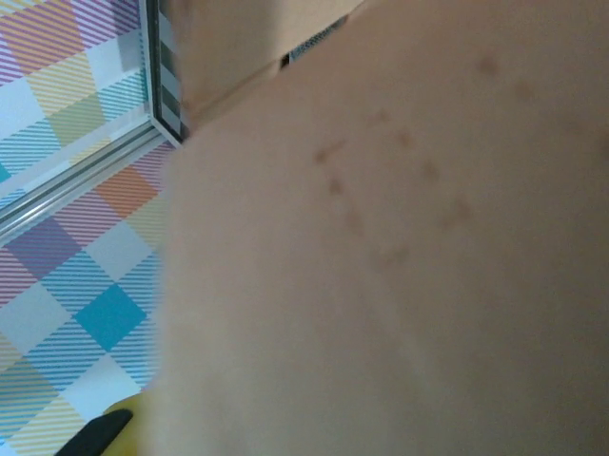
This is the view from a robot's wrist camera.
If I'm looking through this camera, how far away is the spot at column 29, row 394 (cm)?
Around 58.9 cm.

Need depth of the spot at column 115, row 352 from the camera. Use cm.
Around 64.3 cm.

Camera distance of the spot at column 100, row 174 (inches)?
Around 28.9 in.

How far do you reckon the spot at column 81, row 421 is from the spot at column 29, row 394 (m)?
Around 0.090 m.

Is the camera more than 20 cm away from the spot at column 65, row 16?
Yes.

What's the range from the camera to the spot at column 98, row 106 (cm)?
Around 63.2 cm.

